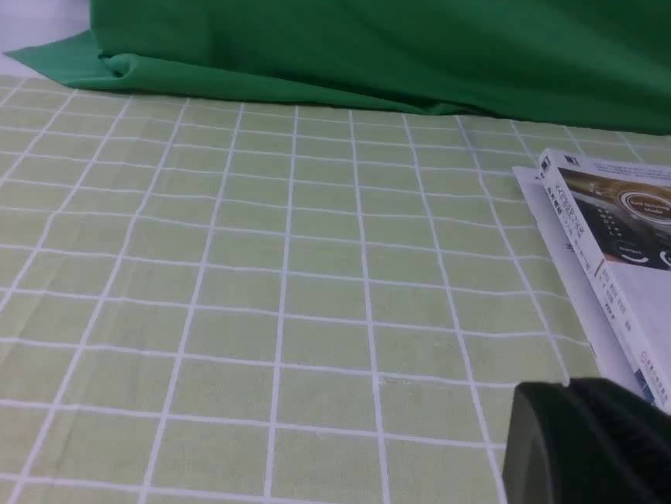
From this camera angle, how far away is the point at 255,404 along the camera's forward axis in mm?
336

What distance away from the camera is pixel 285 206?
497 mm

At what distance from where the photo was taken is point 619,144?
636mm

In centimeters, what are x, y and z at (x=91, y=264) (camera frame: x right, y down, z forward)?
(-14.8, 0.8, 42.0)

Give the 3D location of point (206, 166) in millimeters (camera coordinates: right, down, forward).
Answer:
(-100, -66, 540)

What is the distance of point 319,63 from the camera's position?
645 millimetres

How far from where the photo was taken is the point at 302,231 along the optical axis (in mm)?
472

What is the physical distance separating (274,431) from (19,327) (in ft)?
0.50

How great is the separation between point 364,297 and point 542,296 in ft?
0.36

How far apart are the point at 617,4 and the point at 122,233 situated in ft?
1.50

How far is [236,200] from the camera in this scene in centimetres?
50.0

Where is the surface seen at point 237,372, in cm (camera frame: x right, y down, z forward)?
(-5.0, 6.1, 35.4)

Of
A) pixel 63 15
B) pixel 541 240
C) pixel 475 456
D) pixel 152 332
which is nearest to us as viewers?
pixel 475 456

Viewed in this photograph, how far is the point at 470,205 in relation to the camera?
0.52 metres

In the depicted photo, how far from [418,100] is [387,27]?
0.07 meters

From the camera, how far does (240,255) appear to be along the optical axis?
0.44 meters

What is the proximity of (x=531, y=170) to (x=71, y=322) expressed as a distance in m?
0.37

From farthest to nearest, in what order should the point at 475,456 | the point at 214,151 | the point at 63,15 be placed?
the point at 63,15 → the point at 214,151 → the point at 475,456

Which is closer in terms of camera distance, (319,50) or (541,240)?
(541,240)

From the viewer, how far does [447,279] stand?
0.44m

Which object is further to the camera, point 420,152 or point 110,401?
point 420,152

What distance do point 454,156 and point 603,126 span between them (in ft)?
0.54

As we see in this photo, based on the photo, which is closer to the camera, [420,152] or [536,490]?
[536,490]
